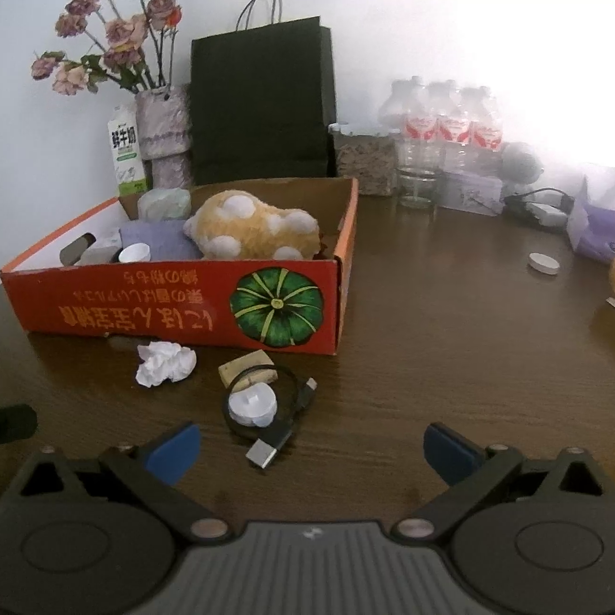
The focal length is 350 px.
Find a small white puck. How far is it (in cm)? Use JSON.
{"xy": [253, 403], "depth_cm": 19.5}
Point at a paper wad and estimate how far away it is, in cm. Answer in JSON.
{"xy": [165, 363], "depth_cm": 21.4}
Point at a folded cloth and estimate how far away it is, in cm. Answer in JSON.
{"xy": [157, 239], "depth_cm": 31.2}
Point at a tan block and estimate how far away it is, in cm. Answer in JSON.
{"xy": [256, 361], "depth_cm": 22.0}
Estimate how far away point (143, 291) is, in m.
0.223
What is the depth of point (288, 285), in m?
0.207
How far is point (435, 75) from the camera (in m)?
0.484
